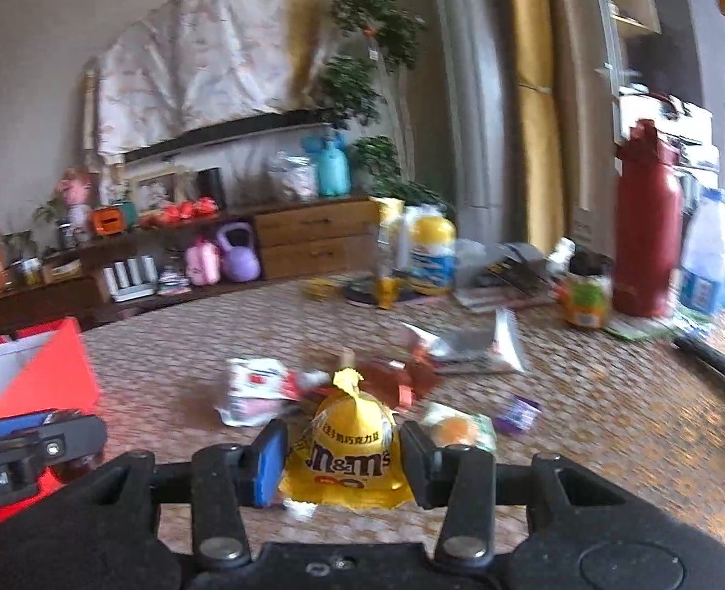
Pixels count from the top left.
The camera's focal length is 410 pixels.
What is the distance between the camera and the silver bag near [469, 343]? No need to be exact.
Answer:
38 cm.
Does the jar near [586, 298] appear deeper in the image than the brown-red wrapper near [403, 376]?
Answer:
Yes.
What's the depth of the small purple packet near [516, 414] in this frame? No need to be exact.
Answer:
31 cm.
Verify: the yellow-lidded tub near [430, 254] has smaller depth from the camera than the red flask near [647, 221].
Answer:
No.
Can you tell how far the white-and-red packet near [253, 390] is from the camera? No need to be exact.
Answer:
35 cm.
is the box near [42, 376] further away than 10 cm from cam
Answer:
Yes.
